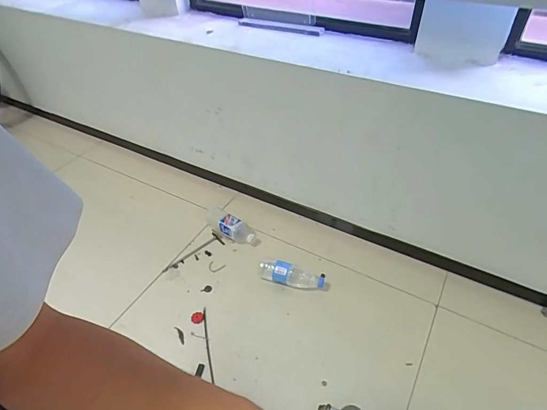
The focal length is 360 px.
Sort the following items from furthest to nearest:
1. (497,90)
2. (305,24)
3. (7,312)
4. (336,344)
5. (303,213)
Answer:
1. (303,213)
2. (305,24)
3. (336,344)
4. (497,90)
5. (7,312)

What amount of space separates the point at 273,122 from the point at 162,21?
0.540 metres

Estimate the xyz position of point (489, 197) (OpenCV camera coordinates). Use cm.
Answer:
(59.8, -2.0, 100.8)

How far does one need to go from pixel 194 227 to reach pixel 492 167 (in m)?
0.965

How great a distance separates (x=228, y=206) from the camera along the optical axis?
1401mm

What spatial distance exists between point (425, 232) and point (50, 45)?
1.566 m

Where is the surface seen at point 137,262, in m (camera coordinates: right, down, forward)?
(-0.461, 0.194, 1.235)

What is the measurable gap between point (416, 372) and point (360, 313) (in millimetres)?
198

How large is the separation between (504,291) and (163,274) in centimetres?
104.5

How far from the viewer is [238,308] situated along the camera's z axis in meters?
1.082

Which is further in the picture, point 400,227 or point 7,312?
point 400,227

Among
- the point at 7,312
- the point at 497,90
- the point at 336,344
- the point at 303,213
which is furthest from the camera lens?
the point at 303,213

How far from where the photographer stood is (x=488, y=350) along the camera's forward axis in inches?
37.55

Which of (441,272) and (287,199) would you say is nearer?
(441,272)

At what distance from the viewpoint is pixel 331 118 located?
102.3 cm

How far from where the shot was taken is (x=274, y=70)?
94.0 cm

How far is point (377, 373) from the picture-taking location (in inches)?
36.53

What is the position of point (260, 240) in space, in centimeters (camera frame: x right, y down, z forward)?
(-4.7, 12.5, 127.2)

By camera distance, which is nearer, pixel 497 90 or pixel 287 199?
pixel 497 90

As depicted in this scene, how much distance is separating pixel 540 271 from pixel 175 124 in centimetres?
128.8

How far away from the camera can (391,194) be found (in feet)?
3.686

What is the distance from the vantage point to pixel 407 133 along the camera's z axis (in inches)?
37.02

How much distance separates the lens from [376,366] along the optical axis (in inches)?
36.88
